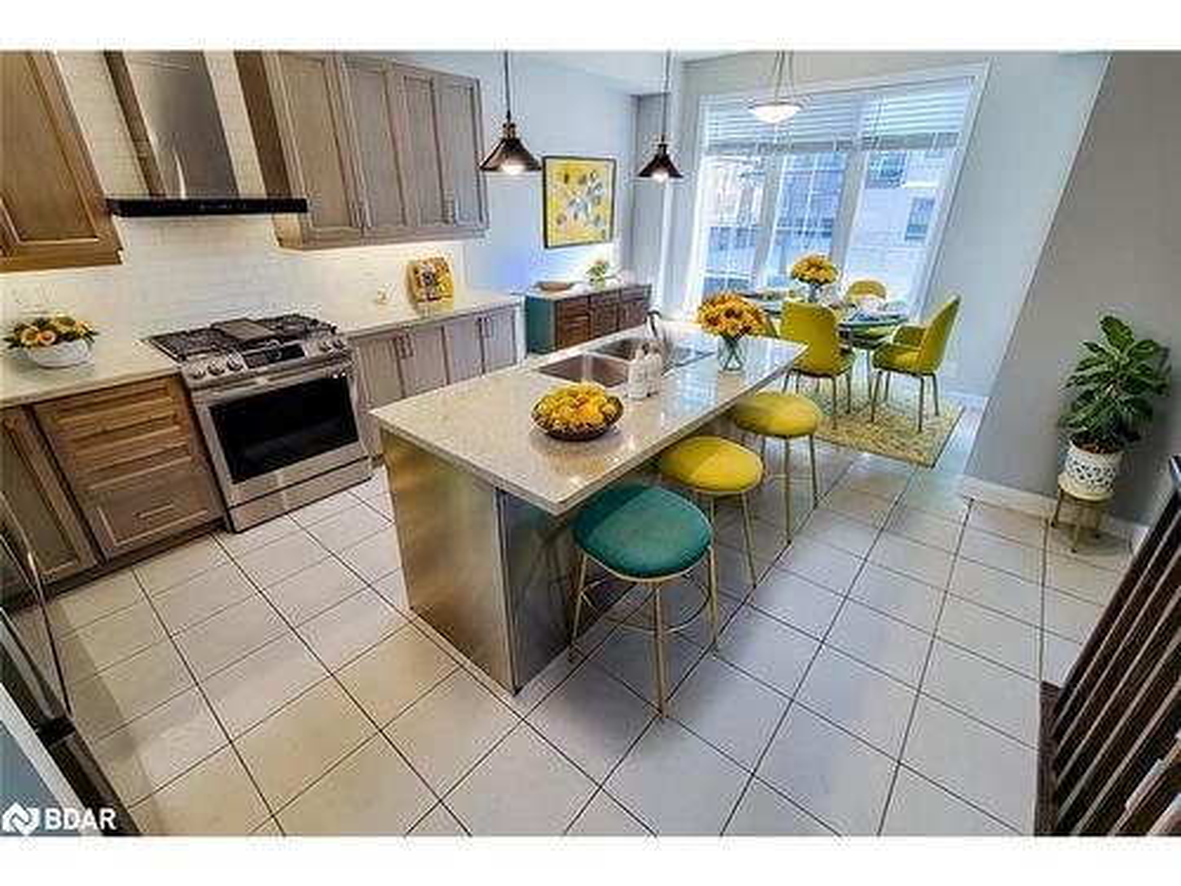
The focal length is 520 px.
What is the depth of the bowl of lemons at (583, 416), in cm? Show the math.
Edges: (531, 412), (623, 412)
Actual span ~ 28.6 cm
Span in pixels = 623 - 531 = 92 px
Depth = focal length * actual span / span in pixels = 520 * 28.6 / 92 = 161.7 cm
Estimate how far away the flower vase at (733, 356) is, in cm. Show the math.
Edges: (731, 336), (731, 372)
Actual span ~ 16.4 cm
Span in pixels = 372 - 336 = 36 px
Depth = focal length * actual span / span in pixels = 520 * 16.4 / 36 = 236.9 cm
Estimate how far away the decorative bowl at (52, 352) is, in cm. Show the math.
Edges: (26, 358), (91, 348)
Actual span ~ 28.3 cm
Span in pixels = sqrt((91 - 26)**2 + (358 - 348)**2) = 66 px
Depth = focal length * actual span / span in pixels = 520 * 28.3 / 66 = 223.0 cm
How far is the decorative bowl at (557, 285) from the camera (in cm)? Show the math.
Edges: (534, 285), (574, 285)
Actual span ~ 39.2 cm
Span in pixels = 574 - 534 = 40 px
Depth = focal length * actual span / span in pixels = 520 * 39.2 / 40 = 509.6 cm
